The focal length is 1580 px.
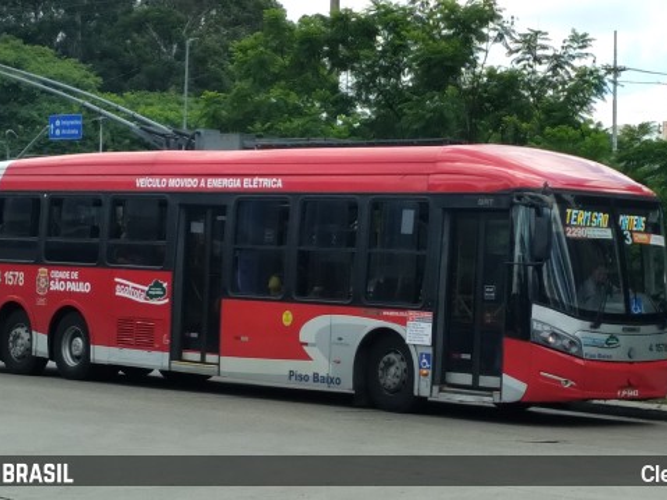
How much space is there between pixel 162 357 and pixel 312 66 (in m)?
12.3

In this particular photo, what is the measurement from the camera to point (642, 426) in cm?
1836

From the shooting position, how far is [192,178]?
21565 mm

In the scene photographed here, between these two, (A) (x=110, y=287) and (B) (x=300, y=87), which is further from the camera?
(B) (x=300, y=87)

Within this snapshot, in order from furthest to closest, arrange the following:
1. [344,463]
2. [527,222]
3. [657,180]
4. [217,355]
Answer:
[657,180] > [217,355] > [527,222] > [344,463]

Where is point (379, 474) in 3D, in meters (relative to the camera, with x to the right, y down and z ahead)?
(0.38, 1.85, 13.01)

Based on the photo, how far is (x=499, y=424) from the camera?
18.0 m

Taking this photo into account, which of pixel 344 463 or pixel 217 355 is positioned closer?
pixel 344 463

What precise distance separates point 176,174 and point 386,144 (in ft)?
9.71

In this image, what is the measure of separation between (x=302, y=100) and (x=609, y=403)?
48.2 feet

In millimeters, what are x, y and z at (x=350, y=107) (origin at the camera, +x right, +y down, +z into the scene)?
(335, -2851, 31666)

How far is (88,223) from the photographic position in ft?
75.5

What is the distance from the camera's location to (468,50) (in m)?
29.2

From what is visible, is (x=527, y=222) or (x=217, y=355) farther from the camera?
(x=217, y=355)

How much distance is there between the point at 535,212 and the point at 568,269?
73cm

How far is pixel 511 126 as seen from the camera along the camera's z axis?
28.8 metres

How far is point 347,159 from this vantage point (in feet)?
64.7

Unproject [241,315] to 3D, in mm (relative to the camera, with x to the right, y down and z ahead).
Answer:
(-1198, 853, 20546)

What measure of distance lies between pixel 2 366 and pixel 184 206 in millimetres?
6225

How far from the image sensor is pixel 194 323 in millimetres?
21300

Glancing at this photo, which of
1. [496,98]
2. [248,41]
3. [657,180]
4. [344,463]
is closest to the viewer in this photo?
[344,463]

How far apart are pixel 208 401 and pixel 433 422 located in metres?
3.55

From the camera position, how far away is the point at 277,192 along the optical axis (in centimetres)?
2035
